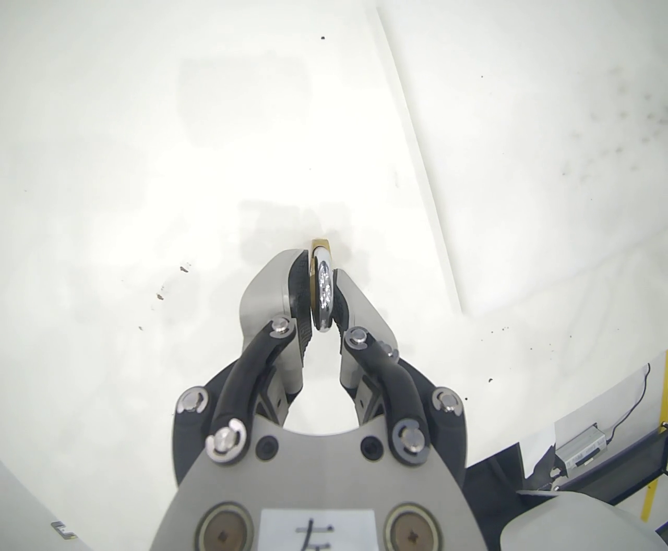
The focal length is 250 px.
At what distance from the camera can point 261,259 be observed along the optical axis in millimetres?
153

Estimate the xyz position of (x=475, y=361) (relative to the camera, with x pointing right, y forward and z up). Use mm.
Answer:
(116, 189, -66)

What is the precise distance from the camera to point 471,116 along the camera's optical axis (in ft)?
0.476

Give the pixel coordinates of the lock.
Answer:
(318, 298)

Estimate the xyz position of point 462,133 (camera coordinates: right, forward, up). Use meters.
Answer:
(0.083, 0.147, 0.086)

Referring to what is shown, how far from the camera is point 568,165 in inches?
6.20

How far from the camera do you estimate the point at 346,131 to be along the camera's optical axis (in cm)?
14.1

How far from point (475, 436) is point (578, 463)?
147.8 centimetres

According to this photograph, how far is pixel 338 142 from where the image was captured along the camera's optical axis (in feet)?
0.466

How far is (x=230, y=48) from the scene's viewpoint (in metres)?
0.126

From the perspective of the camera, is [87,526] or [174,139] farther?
[87,526]

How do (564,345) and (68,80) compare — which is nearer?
(68,80)

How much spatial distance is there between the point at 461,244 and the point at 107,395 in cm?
26.3

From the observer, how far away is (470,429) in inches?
8.08

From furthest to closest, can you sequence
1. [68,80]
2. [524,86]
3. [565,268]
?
[565,268], [524,86], [68,80]

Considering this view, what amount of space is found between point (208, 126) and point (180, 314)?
113mm

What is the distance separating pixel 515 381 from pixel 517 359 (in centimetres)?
2.2

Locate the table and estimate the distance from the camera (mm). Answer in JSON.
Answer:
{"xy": [155, 130], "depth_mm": 131}

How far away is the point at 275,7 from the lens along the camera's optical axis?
0.404 ft
